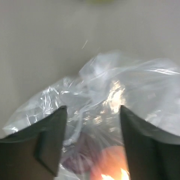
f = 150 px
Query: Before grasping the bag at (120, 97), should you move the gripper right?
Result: yes
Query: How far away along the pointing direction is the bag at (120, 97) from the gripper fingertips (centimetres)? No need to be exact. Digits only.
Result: 7
